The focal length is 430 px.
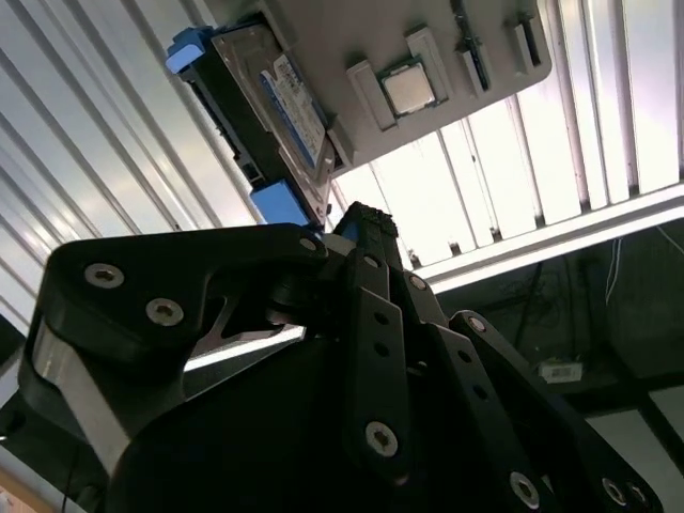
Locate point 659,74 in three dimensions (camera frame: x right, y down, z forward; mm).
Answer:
(243, -137, 318)

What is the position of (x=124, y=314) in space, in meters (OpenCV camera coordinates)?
(-0.035, 0.010, 0.069)

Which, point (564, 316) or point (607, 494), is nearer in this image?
point (607, 494)

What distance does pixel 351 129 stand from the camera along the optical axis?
34.2 cm

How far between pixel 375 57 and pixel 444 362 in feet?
0.921

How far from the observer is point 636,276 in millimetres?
1359

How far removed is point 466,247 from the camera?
406 millimetres

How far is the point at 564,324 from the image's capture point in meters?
1.472

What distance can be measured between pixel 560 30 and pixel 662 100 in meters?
0.103

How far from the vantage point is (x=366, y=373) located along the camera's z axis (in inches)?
2.96

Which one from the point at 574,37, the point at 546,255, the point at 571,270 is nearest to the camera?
the point at 574,37

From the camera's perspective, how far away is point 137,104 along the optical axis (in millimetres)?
349

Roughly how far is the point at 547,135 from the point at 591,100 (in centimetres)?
3.9

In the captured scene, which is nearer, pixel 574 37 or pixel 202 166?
pixel 574 37

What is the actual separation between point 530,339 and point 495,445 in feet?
5.276

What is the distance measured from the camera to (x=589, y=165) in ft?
1.174

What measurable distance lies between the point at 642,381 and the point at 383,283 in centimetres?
193.1

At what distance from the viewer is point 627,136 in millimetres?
345

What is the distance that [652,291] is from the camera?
1.386 metres

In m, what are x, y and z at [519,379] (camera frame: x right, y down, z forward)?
(0.043, 0.030, 0.101)

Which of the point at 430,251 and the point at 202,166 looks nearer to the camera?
the point at 202,166

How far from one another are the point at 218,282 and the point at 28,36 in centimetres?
36.2

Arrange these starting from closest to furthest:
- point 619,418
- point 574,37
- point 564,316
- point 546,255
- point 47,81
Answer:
point 574,37 → point 47,81 → point 546,255 → point 564,316 → point 619,418
